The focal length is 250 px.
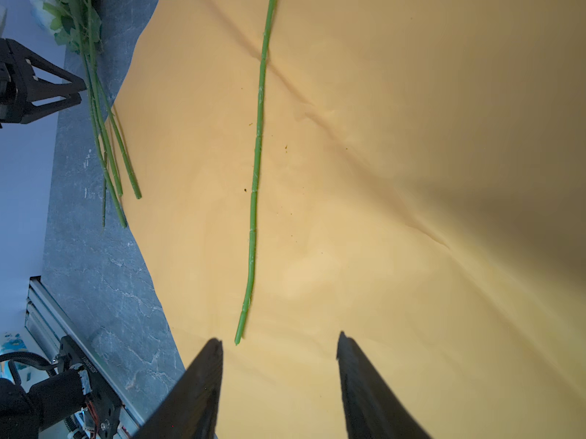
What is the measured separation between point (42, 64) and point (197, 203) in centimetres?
27.3

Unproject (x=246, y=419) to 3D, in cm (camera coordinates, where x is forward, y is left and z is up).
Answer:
(24.8, 4.7, -18.6)

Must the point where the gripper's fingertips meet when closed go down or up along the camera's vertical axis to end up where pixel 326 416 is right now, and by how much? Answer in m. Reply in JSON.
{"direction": "down", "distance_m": 0.103}

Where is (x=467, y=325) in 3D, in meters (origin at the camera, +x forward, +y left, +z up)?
(0.163, -0.109, -0.062)

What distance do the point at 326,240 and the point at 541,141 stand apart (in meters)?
0.139

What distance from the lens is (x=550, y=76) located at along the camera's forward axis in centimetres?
14.3

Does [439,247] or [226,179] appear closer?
[439,247]

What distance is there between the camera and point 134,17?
0.339 m

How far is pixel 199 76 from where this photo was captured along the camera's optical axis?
27.3cm

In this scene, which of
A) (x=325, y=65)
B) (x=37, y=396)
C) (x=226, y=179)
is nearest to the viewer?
(x=325, y=65)

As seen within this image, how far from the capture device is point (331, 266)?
0.669ft

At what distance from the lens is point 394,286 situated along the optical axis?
18.2cm

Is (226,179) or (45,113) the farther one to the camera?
(45,113)

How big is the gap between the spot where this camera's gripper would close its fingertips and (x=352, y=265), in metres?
0.114

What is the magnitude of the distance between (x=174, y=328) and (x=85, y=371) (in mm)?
250

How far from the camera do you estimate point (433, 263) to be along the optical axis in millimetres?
171

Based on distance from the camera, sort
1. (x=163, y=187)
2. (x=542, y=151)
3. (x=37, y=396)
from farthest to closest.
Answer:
(x=37, y=396) > (x=163, y=187) > (x=542, y=151)

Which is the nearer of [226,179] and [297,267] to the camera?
[297,267]

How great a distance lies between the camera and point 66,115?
454 mm

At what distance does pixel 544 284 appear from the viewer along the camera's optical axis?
0.482ft

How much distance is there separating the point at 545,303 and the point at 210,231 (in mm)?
263

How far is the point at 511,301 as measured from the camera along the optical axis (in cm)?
15.3

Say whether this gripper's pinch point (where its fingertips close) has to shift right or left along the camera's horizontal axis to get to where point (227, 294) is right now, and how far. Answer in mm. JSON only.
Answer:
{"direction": "left", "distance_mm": 62}

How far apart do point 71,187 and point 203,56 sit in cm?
38.1

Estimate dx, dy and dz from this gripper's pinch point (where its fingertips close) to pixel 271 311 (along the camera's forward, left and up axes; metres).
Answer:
(0.136, 0.014, -0.033)

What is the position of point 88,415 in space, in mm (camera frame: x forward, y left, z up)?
(387, 330, -294)

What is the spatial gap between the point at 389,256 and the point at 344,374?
0.362ft
